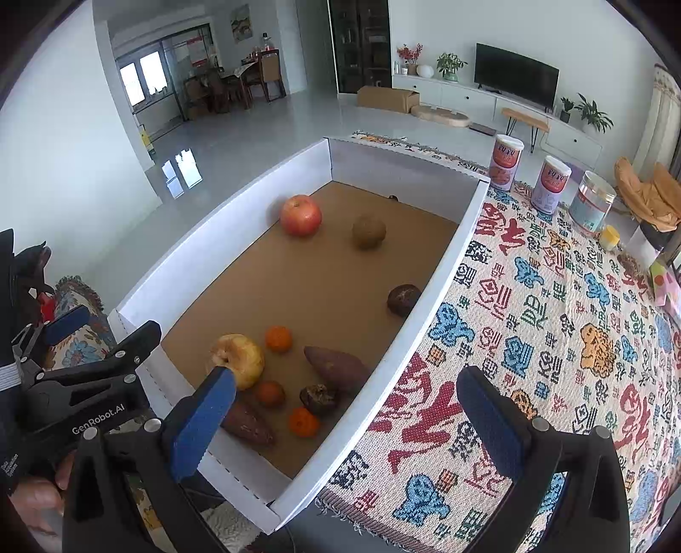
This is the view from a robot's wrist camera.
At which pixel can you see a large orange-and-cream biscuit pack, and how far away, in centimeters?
large orange-and-cream biscuit pack not visible
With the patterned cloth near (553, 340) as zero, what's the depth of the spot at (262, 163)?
152.7cm
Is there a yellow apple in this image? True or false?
true
